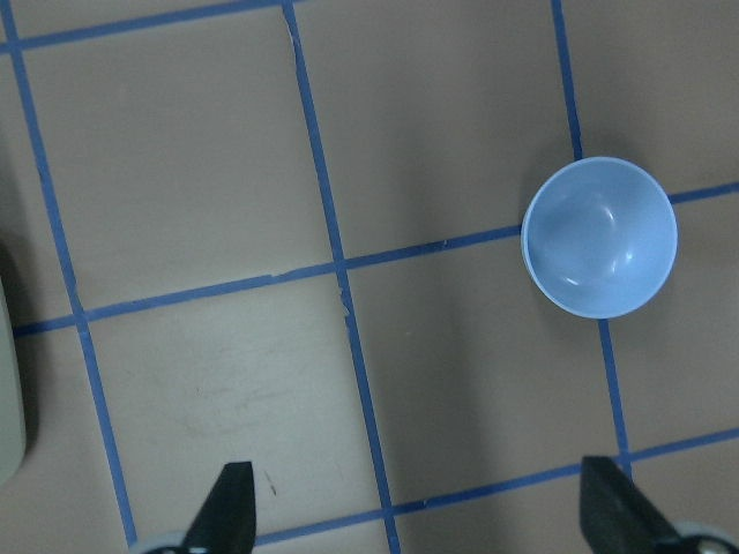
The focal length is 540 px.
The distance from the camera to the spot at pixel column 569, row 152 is 497 millimetres.
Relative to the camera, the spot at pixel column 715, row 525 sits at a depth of 560 millimetres.
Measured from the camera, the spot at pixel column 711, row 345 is 542 millimetres away.
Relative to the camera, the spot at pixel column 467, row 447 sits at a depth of 535 millimetres.
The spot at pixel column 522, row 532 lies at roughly 549 millimetres from the camera.
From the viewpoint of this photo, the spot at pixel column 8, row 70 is 447 millimetres away.
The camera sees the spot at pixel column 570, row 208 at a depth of 495 millimetres.
